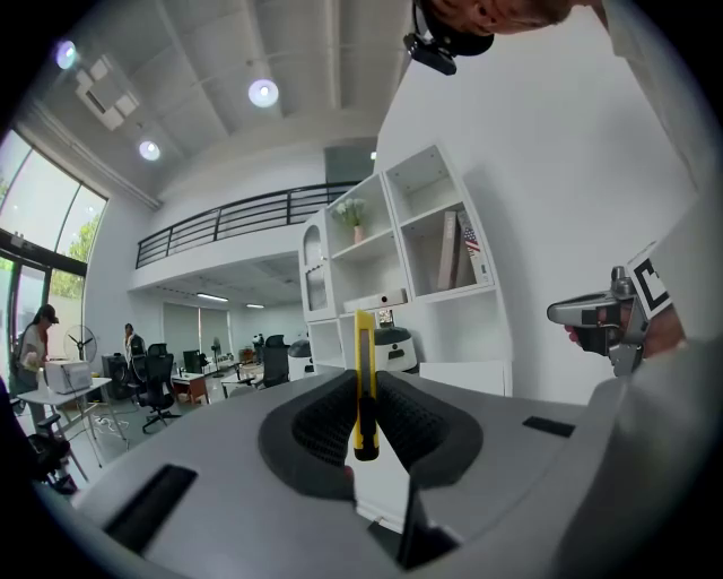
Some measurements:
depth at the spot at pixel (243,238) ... 2.46 meters
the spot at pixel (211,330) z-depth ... 4.65 meters
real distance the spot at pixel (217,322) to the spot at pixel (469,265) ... 7.10 meters
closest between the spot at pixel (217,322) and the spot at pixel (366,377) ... The spot at pixel (366,377)
